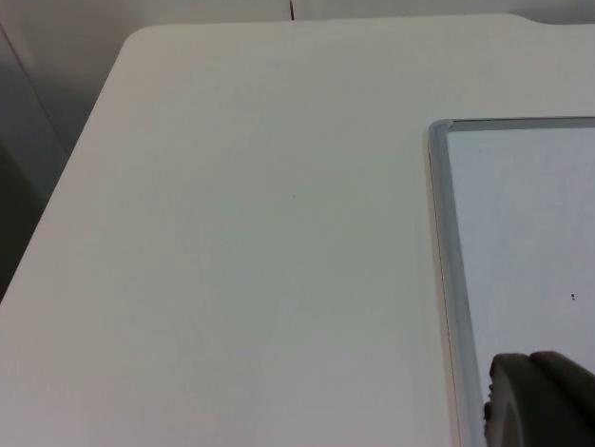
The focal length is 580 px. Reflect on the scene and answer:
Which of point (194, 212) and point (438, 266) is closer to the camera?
point (438, 266)

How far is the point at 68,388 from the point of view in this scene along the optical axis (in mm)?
410

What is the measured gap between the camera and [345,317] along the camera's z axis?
17.14 inches

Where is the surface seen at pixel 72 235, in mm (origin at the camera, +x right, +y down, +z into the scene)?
(-196, 10, 512)

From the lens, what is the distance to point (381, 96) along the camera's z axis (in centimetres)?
61.9

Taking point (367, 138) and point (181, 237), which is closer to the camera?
point (181, 237)

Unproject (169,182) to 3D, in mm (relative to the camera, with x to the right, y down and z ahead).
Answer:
(-120, -39, 552)

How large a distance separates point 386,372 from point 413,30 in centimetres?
45.3

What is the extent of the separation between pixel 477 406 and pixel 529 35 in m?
0.469

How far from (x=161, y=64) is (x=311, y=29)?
0.610ft

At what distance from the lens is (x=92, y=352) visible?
16.87 inches

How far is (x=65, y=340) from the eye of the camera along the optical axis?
43.8 cm

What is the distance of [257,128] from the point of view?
598mm

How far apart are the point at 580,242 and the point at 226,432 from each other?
30.8 cm

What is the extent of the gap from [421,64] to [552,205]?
24.0cm

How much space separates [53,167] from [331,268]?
0.679 m

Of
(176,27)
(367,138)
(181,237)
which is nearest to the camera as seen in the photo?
(181,237)

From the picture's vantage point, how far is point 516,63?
0.640m

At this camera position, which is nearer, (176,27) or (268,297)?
(268,297)

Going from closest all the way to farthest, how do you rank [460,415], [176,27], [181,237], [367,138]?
1. [460,415]
2. [181,237]
3. [367,138]
4. [176,27]

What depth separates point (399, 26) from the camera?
2.331ft

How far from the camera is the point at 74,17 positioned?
768 mm

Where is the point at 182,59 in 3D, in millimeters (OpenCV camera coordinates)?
(-136, -194, 699)
